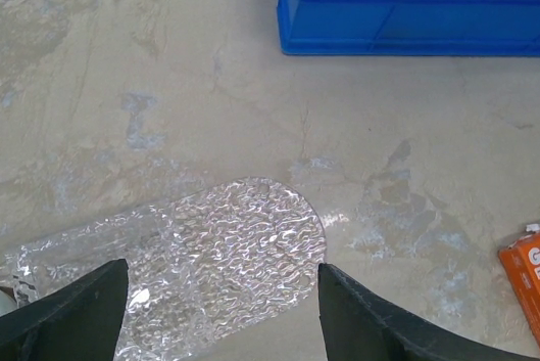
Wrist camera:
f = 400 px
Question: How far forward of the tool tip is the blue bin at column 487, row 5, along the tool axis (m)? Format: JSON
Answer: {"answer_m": 0.260}

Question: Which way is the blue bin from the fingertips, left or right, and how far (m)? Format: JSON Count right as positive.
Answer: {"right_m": 0.213}

